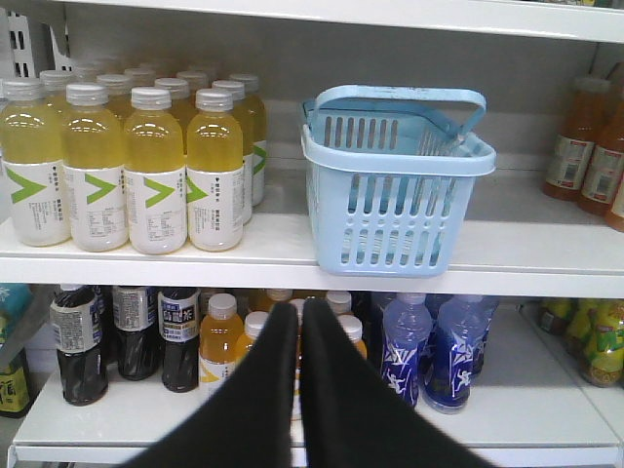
Depth estimate for the spot at x=321, y=41, please. I need it in inches.
Somewhere near 31.2 inches.
Depth estimate for the spot at x=310, y=358, please. I need it in inches.
Somewhere near 3.7 inches.
Depth estimate for the spot at x=574, y=158, please. I need it in inches.
Somewhere near 30.7 inches.
Depth estimate for the spot at x=382, y=285, please. I need it in inches.
Somewhere near 22.3 inches.
Depth estimate for the spot at x=119, y=201, please. I need it in inches.
Somewhere near 21.1 inches.
Depth estimate for the spot at x=486, y=311, please. I need it in inches.
Somewhere near 28.3 inches.
Distance of the spot at x=547, y=115 from the lens in inches?
The camera is 34.1 inches from the spot at x=547, y=115.
